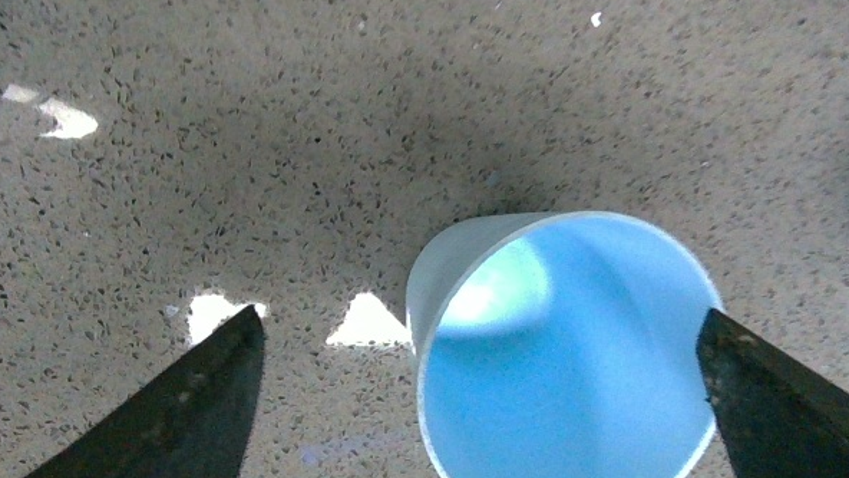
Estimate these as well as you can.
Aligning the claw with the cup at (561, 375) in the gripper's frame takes 1.3 in to the right and 2.6 in down.
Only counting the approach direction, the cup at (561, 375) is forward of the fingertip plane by 2.2 in.
